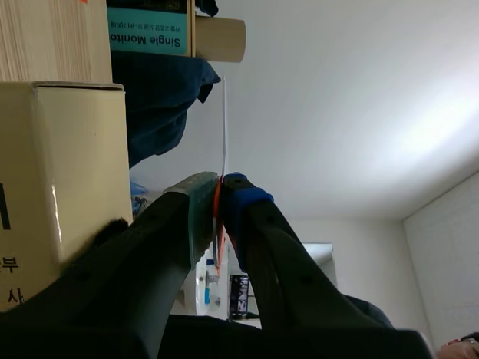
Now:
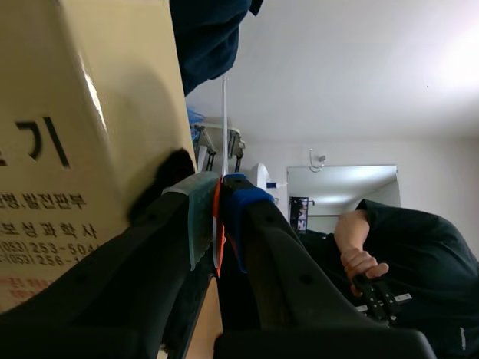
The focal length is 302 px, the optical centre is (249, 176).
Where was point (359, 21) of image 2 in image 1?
[294, 115]
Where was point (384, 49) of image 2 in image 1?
[316, 139]
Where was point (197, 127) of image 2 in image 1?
[138, 199]
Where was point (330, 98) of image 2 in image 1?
[270, 179]
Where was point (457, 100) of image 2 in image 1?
[378, 186]
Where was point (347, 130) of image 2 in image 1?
[286, 209]
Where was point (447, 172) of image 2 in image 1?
[376, 251]
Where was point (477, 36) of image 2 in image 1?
[386, 136]
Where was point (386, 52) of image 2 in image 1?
[317, 142]
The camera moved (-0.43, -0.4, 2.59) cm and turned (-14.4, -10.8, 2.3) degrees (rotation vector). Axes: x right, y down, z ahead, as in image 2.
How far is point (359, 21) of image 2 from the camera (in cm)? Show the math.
Match in image 1: (294, 115)
Lens distortion: small
Without the rotation = (294, 115) rotated by (14.4, 10.8, -2.3) degrees = (358, 21)
Shift in x = 358 − 359 = -1 px, too small to triangulate
Depth by eye ≈ 120.8 cm
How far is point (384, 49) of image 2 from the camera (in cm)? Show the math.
Match in image 1: (316, 139)
Lens distortion: small
Without the rotation = (316, 139) rotated by (14.4, 10.8, -2.3) degrees = (383, 48)
Shift in x = 383 − 384 = -1 px, too small to triangulate
Depth by eye ≈ 136.9 cm
